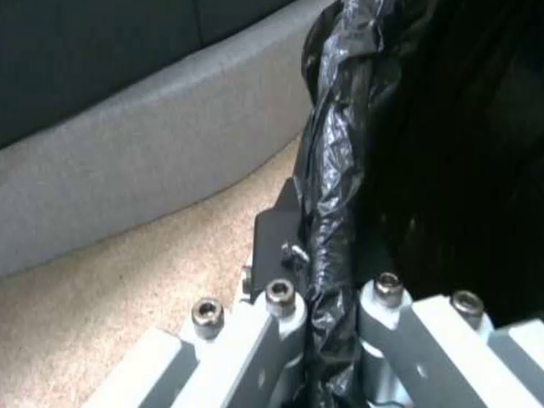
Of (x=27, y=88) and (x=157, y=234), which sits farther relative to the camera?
(x=157, y=234)

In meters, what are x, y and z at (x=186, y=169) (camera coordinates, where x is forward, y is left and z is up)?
(0.546, 0.132, 0.041)

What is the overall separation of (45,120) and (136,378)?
42.8 centimetres

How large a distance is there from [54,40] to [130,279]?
256mm

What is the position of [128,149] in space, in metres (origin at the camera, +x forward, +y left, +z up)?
(0.485, 0.198, 0.056)

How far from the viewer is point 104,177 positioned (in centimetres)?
49.1

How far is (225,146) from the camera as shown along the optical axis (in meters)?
0.56

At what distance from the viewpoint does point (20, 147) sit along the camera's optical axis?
0.41 m

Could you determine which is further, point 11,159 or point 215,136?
point 215,136

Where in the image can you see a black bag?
(342, 162)

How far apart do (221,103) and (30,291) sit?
34.8 cm

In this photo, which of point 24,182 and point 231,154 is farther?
point 231,154

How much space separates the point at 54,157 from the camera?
443mm

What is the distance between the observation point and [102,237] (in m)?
0.55

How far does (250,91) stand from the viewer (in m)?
0.54

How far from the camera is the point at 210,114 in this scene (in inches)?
20.41

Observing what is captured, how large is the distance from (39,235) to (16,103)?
0.562 feet

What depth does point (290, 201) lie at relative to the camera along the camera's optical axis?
130mm
